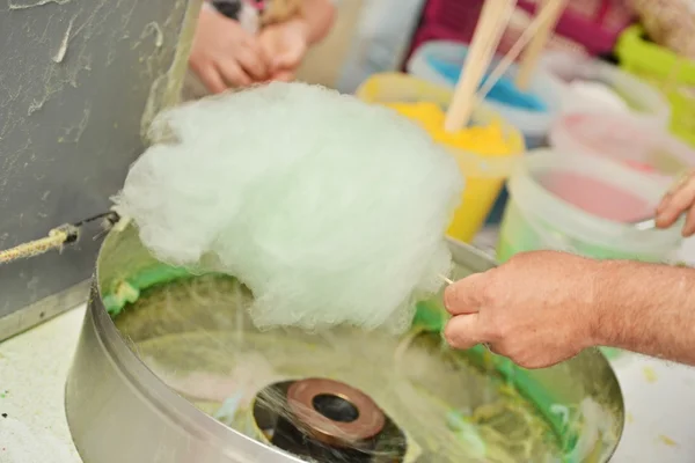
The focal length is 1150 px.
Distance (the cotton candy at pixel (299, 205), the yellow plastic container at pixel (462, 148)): 364 millimetres
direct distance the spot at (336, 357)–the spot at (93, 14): 372 millimetres
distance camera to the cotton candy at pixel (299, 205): 847 millimetres
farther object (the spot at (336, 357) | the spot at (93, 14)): the spot at (336, 357)
